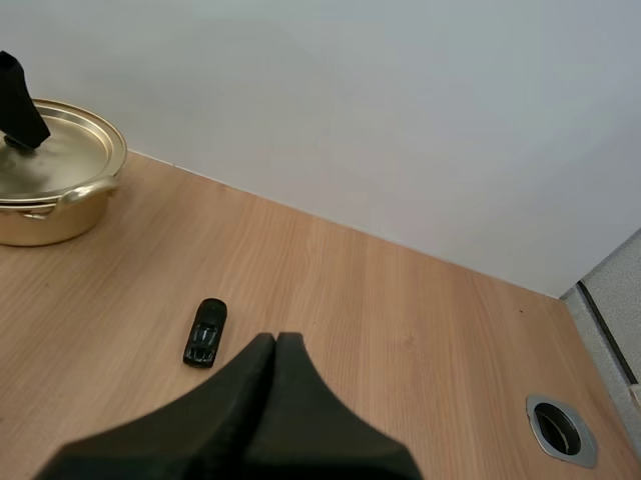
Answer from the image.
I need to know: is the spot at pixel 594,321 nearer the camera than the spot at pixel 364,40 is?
No
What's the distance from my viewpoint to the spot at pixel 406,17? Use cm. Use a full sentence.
Looking through the camera, the spot at pixel 406,17 is about 38.1 centimeters away.
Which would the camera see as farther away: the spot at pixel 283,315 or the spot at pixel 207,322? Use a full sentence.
Of the spot at pixel 283,315 and the spot at pixel 207,322, the one sitting further away is the spot at pixel 283,315.
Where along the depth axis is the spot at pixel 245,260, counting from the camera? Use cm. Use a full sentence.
The camera sees the spot at pixel 245,260 at a depth of 45.2 centimeters.
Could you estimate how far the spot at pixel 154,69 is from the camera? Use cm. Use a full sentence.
The camera sees the spot at pixel 154,69 at a depth of 44.9 centimeters.
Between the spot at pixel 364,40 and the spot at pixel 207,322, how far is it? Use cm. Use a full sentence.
The spot at pixel 207,322 and the spot at pixel 364,40 sit about 32.3 centimeters from each other.
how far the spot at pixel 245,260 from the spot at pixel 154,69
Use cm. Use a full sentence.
distance from the spot at pixel 245,260 to the spot at pixel 154,69 is roughly 24.8 centimeters
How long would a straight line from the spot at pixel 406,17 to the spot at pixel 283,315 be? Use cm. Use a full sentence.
Taking depth into account, the spot at pixel 406,17 and the spot at pixel 283,315 are 32.7 centimeters apart.
